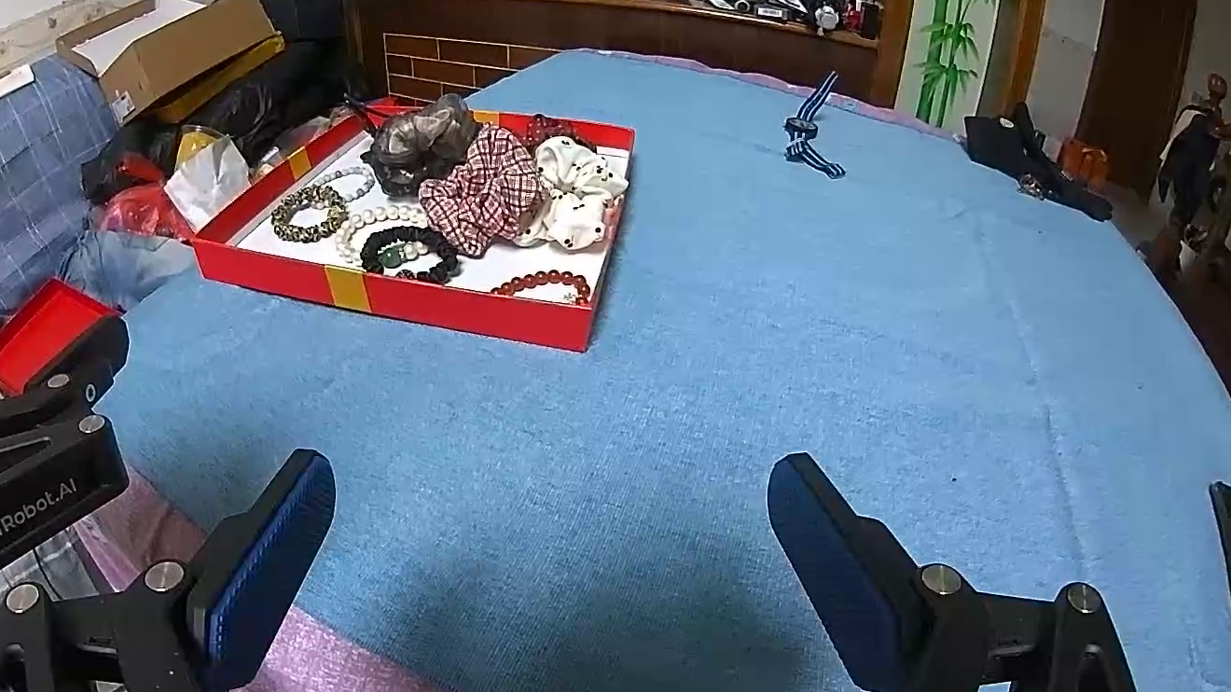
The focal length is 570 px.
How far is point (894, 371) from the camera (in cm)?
28.9
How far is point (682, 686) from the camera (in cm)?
16.0
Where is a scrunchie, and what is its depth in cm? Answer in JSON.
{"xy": [491, 193], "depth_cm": 34.7}
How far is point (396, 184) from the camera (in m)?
0.41
